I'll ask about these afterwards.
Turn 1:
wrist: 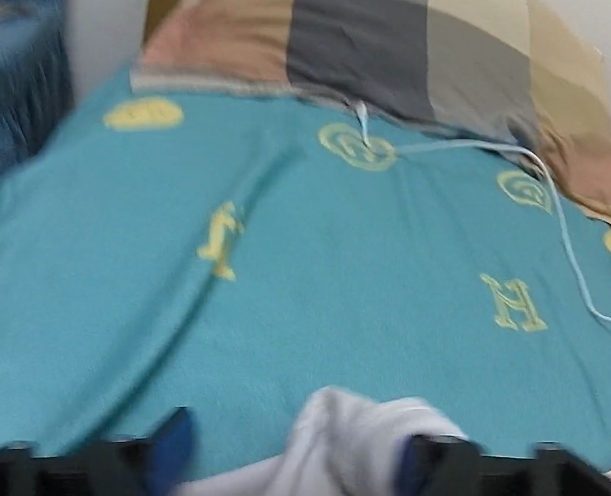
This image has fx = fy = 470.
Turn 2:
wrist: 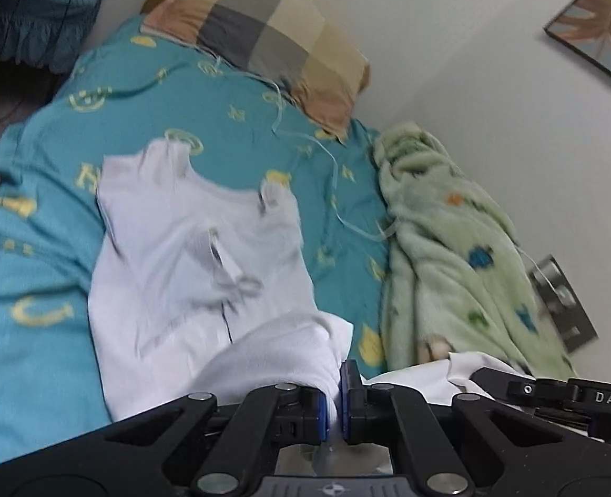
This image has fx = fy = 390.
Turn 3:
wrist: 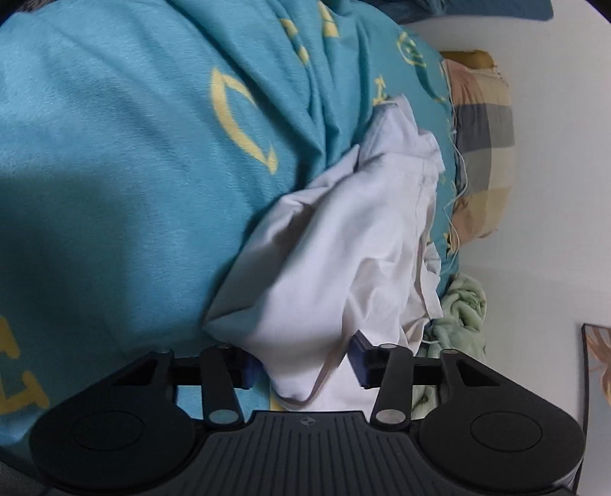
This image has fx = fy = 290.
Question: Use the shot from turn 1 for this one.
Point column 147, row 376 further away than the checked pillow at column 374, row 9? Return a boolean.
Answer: false

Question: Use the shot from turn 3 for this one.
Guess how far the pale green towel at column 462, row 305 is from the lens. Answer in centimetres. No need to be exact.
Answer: 88 centimetres

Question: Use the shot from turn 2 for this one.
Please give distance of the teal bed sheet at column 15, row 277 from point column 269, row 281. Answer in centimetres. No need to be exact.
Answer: 32 centimetres

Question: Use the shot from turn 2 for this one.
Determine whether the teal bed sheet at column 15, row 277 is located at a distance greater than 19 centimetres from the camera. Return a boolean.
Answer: true

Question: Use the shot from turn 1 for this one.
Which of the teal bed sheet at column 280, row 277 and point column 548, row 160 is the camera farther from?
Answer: point column 548, row 160

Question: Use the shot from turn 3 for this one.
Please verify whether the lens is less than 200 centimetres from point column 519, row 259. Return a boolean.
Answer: true

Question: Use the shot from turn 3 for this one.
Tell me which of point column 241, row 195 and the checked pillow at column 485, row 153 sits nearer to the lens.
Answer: point column 241, row 195

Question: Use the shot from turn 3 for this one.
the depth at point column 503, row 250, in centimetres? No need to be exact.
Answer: 125 centimetres

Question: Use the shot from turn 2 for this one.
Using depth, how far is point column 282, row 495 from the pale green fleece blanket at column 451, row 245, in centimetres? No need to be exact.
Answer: 73 centimetres

